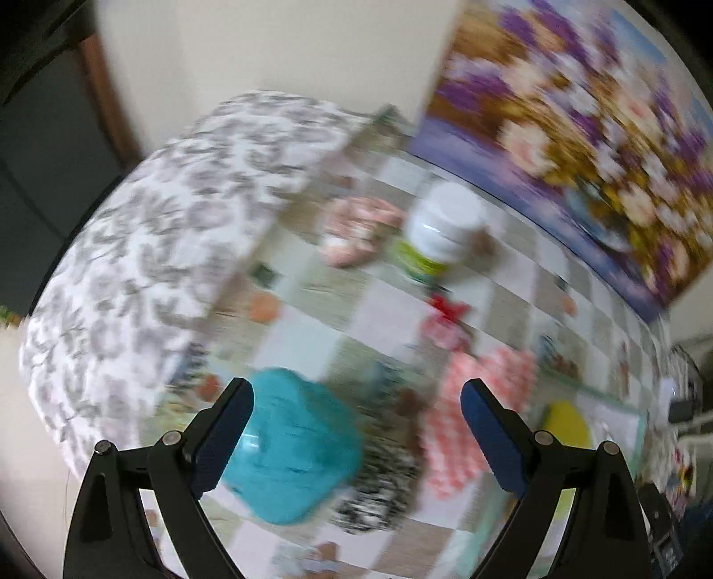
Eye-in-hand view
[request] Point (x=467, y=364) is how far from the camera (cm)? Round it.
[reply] 22
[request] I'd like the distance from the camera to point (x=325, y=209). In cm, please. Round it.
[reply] 29
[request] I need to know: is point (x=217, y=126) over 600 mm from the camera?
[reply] No
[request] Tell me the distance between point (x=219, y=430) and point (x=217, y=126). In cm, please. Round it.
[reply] 48
